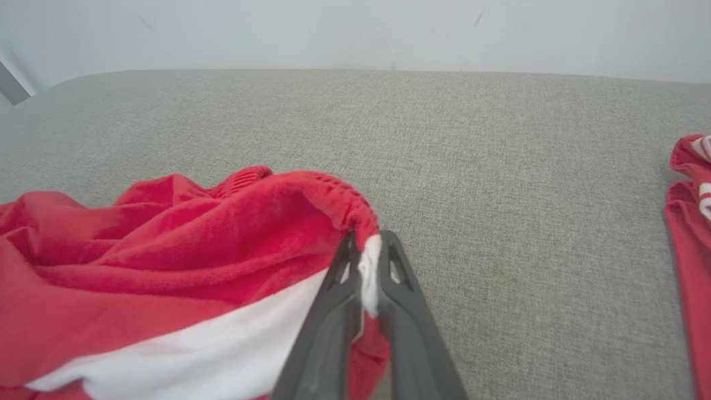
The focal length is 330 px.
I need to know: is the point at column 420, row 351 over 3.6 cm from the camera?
Yes.
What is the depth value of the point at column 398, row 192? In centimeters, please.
18.4 cm.
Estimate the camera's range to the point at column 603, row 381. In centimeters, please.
10.7 cm.
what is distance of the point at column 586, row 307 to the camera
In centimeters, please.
12.4 cm.
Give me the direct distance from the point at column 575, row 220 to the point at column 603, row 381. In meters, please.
0.073 m.
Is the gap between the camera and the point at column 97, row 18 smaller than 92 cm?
Yes.
